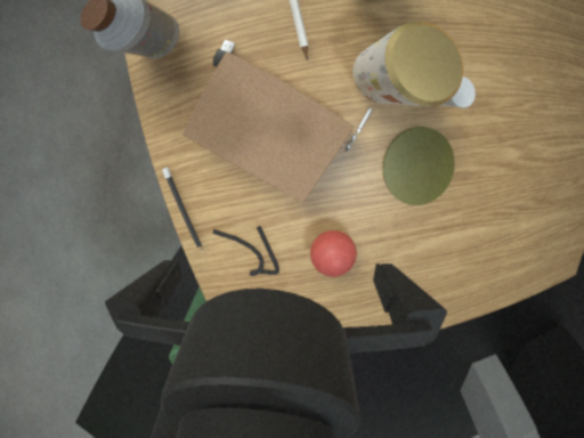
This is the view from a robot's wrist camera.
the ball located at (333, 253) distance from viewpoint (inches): 11.9
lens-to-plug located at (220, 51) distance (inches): 9.9
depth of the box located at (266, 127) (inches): 10.1
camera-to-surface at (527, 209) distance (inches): 13.1
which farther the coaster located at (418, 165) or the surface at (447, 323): surface at (447, 323)
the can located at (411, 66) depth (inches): 6.3
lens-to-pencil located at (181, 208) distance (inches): 13.0
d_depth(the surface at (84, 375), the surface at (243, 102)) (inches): 6.7
